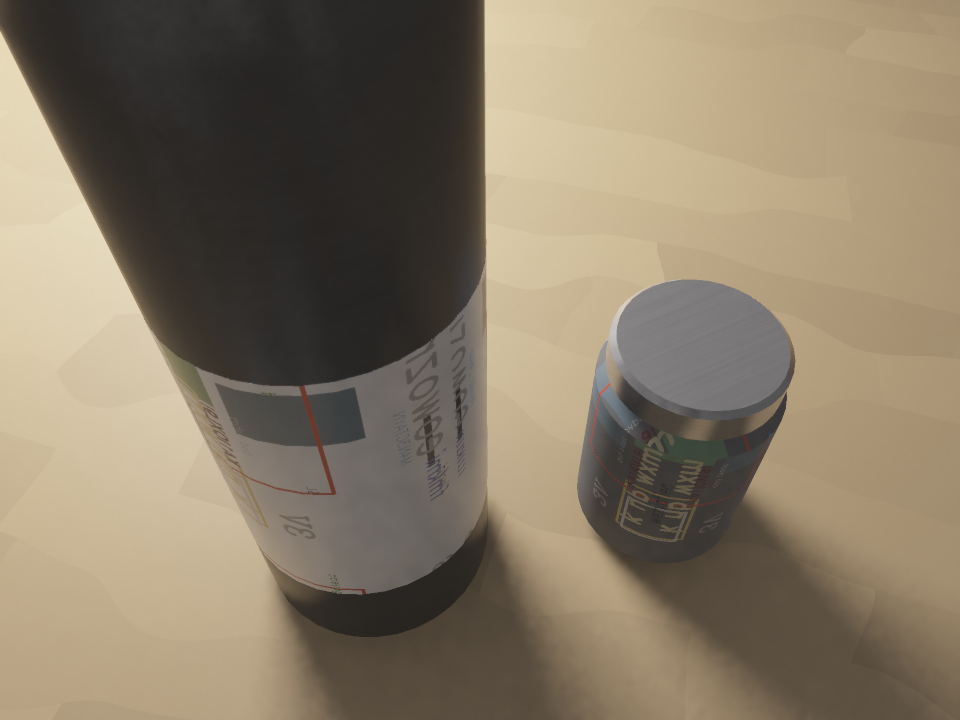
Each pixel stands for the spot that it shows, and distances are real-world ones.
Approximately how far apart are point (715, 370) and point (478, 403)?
0.245 ft

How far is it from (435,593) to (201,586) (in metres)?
0.095

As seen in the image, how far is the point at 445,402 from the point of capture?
0.210 meters

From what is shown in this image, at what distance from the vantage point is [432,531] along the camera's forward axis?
0.253 meters

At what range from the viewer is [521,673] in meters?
0.291

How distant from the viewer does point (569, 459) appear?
1.138 feet

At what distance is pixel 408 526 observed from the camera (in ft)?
0.793

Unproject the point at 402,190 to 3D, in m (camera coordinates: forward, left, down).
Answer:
(0.149, 0.014, -0.031)

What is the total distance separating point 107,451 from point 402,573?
0.542 feet

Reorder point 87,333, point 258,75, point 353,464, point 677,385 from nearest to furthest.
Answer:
point 258,75 → point 353,464 → point 677,385 → point 87,333

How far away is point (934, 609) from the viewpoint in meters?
0.304

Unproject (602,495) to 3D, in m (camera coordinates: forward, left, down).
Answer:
(0.297, -0.045, 0.050)

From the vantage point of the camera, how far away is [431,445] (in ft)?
0.714

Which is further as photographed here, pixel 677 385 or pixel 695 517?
pixel 695 517

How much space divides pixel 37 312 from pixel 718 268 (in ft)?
1.129

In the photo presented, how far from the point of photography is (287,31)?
0.119 metres

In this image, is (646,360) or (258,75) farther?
(646,360)
